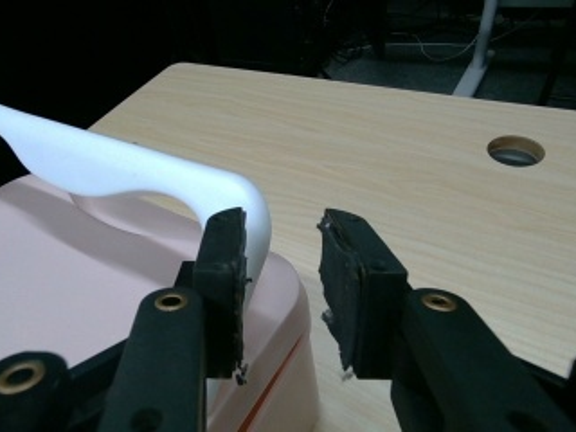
The camera is separated from pixel (467, 71) by 1.61 meters.
Seen from the camera, pixel (380, 258) lies at a depth of 0.08 meters.
From the viewpoint of this photo, pixel (539, 249) is 0.34 meters away.
Pixel (459, 117) appears at a camera distance of 0.47 meters.
The distance from the camera to pixel (231, 152) is 0.48 meters.
Along the camera's viewing axis, pixel (551, 234) is 0.34 meters out.
In this image, the depth of pixel (530, 58) is roughly 1.65 meters.
